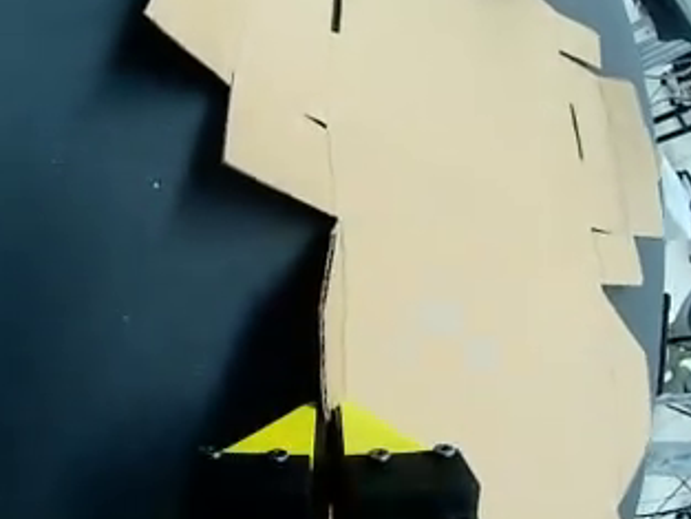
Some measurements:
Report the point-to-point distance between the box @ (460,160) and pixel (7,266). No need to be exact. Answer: 18 centimetres.
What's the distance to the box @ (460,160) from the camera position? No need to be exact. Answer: 21 centimetres.
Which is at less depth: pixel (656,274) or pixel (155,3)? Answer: Pixel (155,3).
